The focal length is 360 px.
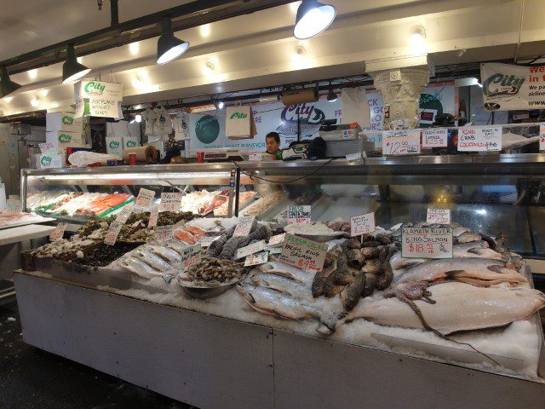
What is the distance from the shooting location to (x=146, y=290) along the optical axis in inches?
112

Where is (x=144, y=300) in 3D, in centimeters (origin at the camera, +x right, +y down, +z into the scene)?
(-98, 73, 272)

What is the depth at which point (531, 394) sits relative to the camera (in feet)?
5.22

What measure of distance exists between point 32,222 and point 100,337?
149 inches

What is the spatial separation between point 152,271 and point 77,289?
30.0 inches

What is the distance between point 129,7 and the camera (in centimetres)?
533

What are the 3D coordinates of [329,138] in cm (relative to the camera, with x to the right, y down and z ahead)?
(63, -74, 399)

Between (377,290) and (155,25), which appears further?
(155,25)

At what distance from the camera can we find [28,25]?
5.94 metres

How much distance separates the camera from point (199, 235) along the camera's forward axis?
141 inches

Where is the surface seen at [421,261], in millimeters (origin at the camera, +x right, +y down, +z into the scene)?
(987, 374, 2352)

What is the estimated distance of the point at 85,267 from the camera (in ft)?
10.3

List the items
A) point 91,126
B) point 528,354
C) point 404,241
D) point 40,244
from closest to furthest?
point 528,354, point 404,241, point 40,244, point 91,126

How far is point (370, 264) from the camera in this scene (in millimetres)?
2424

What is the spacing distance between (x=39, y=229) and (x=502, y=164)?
19.5 ft

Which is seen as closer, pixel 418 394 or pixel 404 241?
pixel 418 394

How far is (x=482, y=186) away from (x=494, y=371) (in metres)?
3.01

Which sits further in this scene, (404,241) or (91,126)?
(91,126)

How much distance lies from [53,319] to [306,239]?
262cm

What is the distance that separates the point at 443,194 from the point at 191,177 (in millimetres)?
3391

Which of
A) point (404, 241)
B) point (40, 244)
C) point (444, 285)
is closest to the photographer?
point (444, 285)

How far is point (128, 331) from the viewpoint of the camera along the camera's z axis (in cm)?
283

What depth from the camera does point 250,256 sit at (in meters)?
2.80
